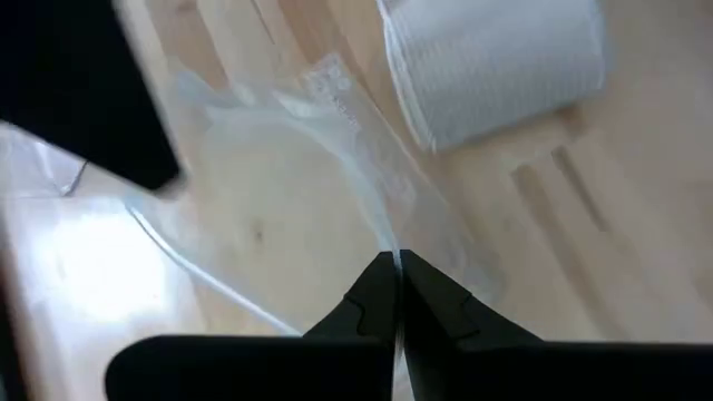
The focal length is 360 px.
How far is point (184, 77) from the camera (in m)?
0.269
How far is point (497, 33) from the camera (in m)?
0.151
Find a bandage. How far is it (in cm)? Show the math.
Location: (490, 61)
Edges: (391, 75), (604, 75)
Span in pixels = 604 - 391 = 213 px
True span ~ 9.1 cm
Depth = focal length * true span / span in pixels = 360 * 9.1 / 213 = 15.4 cm
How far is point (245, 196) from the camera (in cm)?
24.5
